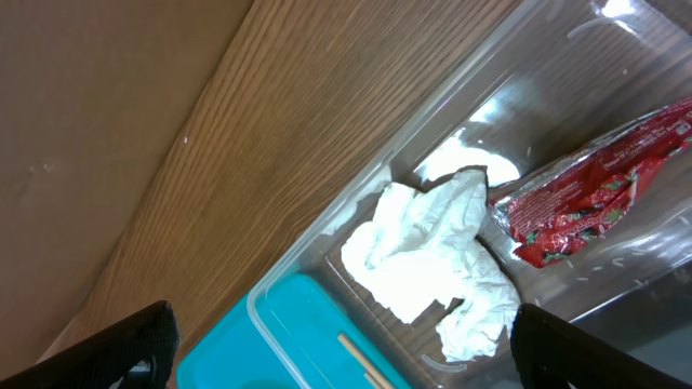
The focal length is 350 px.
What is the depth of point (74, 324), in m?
0.582
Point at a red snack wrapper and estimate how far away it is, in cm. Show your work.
Pixel: (577, 196)
Edge pixels: (585, 146), (625, 212)
Apparent span = √((625 - 585)² + (212 - 146)²) = 77 px
Real span ≈ 4.4 cm
Distance from the camera = focal length · real span / apparent span = 350 · 4.4 / 77 = 20.0 cm
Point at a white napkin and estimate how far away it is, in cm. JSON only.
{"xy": [414, 257], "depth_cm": 26.0}
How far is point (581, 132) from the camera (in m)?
0.225
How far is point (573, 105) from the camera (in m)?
0.224
